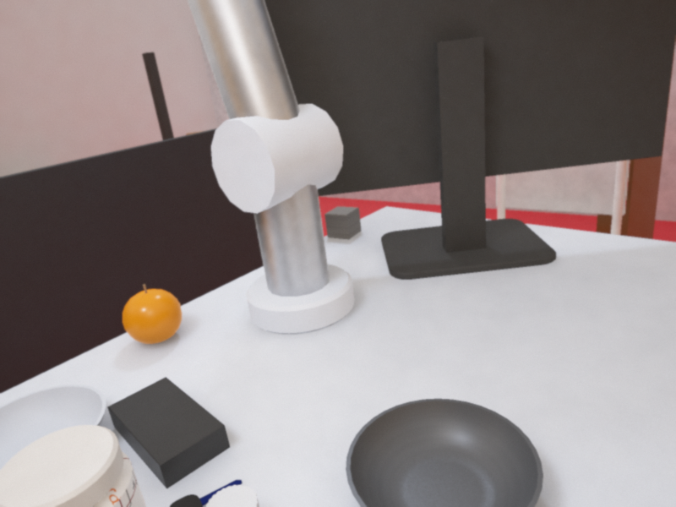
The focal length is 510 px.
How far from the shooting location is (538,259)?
0.650 m

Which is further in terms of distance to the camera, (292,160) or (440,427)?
(292,160)

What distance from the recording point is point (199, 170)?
1.066 metres

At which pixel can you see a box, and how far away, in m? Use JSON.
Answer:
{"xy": [169, 430], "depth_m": 0.400}

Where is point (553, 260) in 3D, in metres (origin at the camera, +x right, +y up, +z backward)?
(0.278, -0.009, -0.657)

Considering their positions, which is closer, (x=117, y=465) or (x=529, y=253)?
(x=117, y=465)

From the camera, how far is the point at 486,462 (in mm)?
355

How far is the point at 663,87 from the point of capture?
2.136 feet

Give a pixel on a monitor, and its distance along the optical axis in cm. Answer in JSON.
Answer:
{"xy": [477, 104], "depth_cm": 63.1}

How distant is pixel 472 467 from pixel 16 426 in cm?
39.0

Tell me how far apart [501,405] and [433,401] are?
7.0cm

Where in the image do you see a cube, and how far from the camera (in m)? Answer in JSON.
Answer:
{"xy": [343, 222], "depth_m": 0.819}

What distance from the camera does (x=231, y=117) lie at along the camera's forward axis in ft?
1.719

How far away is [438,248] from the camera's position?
71.9 centimetres

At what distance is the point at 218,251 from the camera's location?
1134 millimetres

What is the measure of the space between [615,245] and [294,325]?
44.8 cm

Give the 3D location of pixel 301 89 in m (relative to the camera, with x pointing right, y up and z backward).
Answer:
(-0.047, 0.209, -0.648)

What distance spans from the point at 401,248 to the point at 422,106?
199 mm

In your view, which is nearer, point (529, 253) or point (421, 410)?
point (421, 410)

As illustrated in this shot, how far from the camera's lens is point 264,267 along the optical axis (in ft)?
1.920
